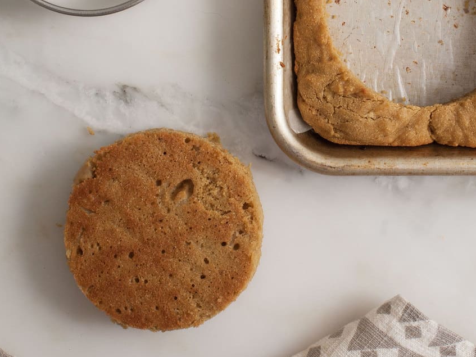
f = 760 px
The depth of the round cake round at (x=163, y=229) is 363 mm.
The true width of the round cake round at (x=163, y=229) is 96 mm.
